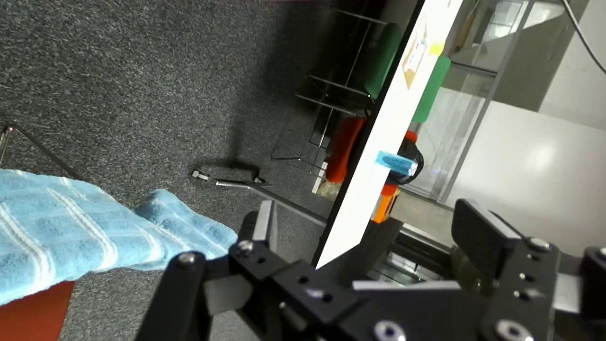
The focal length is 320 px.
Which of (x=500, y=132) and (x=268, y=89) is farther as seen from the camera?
(x=500, y=132)

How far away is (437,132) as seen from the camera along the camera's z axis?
3296 millimetres

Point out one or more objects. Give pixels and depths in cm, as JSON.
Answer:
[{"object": "paler teal striped cloth", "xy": [70, 227], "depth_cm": 33.2}]

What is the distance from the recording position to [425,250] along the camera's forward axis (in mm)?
6945

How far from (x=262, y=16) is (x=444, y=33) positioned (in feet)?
3.00

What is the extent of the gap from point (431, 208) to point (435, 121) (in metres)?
0.90

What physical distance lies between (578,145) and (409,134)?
182.8 centimetres

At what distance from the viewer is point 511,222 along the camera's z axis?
2.92 metres

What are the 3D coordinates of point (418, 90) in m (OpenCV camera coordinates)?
(0.603, -0.399, 1.628)

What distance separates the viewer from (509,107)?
2987mm

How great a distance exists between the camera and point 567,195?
2.78m

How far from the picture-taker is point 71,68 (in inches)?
36.14

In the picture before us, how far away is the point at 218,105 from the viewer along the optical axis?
1.50 m

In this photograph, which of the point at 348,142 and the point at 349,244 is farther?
the point at 348,142

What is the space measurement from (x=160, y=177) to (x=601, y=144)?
11.207 ft

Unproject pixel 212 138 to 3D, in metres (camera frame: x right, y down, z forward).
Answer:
(-0.408, -0.151, 1.551)

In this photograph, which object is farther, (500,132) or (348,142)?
(500,132)

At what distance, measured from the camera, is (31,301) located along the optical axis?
23.59 inches
